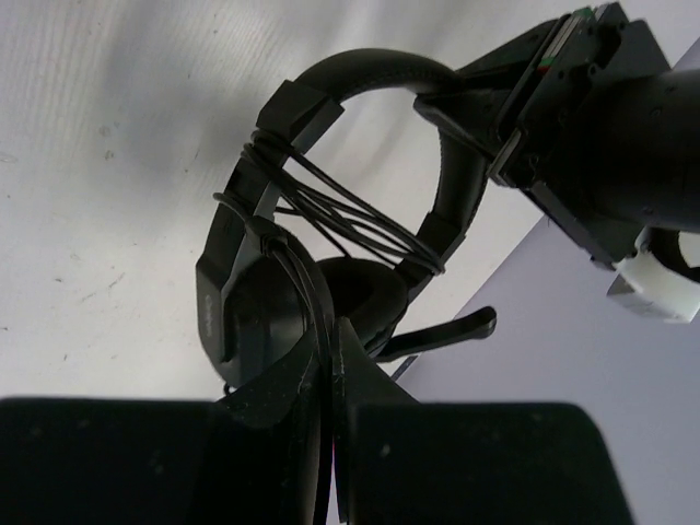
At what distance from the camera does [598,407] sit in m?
0.591

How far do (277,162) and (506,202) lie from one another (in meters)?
0.473

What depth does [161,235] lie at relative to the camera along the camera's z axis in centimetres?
31.5

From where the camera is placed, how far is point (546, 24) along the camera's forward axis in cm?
17.6

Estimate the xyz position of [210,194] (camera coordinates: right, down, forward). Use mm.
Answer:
(-103, -55, 315)

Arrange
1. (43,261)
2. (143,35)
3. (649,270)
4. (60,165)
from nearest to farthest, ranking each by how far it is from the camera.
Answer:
(649,270), (143,35), (60,165), (43,261)

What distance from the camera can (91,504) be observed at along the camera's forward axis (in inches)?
1.14

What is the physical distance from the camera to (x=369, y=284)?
23.8 centimetres

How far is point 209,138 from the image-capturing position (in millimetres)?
285

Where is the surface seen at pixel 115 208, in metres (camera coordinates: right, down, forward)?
(-0.156, -0.040, 0.281)

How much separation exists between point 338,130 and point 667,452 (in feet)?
1.871

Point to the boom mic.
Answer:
(438, 331)

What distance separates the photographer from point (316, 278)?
14.6cm

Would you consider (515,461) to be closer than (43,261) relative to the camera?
Yes

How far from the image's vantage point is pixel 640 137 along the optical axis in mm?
145

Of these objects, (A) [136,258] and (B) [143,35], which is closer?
(B) [143,35]

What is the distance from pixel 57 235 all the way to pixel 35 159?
55 mm

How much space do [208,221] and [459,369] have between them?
54.1 centimetres
